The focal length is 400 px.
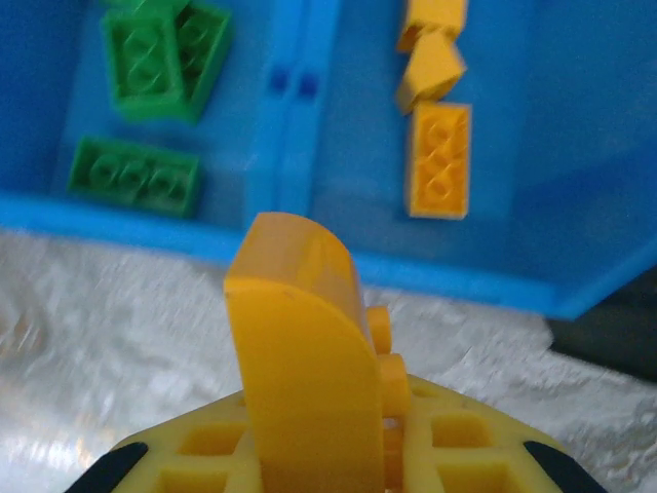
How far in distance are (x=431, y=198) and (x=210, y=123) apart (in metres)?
0.14

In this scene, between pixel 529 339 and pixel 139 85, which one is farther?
pixel 529 339

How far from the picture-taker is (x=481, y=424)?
2.63 inches

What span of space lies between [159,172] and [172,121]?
0.04 meters

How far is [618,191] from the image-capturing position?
0.17m

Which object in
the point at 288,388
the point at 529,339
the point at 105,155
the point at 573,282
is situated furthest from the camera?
the point at 529,339

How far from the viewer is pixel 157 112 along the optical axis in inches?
8.38

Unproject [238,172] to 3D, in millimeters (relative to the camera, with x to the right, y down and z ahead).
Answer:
(-55, -45, 243)

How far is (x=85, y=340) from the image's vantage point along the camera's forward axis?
0.23 metres

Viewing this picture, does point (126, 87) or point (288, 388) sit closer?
point (288, 388)

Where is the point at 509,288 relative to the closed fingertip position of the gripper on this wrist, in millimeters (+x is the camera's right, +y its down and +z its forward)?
(88, -15, 105)

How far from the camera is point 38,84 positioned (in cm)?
22.5

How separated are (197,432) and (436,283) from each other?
15.2cm

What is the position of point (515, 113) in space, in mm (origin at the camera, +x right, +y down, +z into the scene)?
(121, -86, 258)

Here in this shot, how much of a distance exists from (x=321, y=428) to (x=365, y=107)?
22.7cm

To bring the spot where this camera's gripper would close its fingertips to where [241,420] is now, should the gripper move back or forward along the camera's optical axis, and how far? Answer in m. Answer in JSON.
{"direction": "back", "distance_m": 0.022}

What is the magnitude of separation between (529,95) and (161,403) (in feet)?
0.97

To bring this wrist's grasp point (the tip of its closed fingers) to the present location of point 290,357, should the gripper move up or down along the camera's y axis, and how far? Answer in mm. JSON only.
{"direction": "up", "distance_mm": 21}

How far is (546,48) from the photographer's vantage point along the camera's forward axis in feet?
0.79

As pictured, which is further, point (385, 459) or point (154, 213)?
point (154, 213)

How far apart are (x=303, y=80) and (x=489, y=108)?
6.41 inches

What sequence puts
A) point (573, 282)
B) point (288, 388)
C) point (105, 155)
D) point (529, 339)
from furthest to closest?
point (529, 339), point (105, 155), point (573, 282), point (288, 388)

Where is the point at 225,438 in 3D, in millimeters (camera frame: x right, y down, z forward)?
(-18, 33, 69)

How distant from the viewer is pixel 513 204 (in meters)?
0.25

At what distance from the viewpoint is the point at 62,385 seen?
0.759 feet

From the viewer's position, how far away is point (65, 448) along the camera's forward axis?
0.752ft

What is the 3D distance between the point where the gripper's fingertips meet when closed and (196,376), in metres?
0.17
